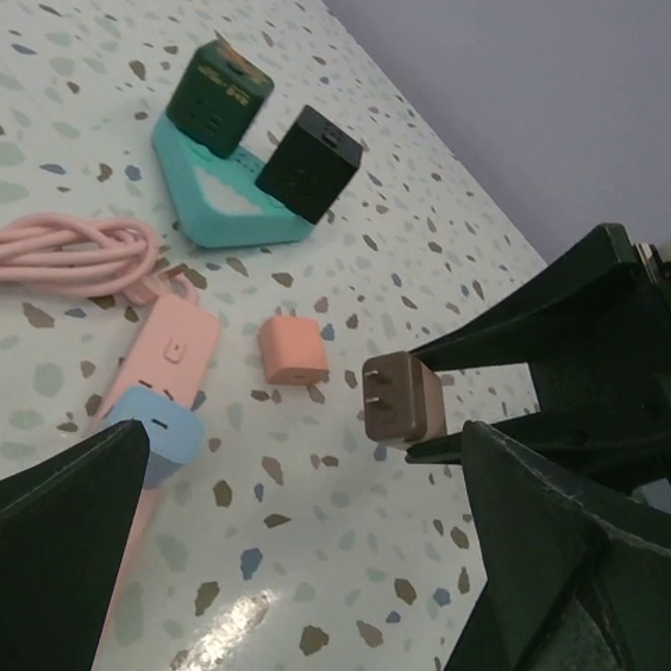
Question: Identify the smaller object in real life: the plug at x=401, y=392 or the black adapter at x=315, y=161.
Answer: plug

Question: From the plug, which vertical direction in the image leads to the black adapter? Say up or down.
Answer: up

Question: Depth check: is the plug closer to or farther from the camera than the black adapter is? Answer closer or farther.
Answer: closer

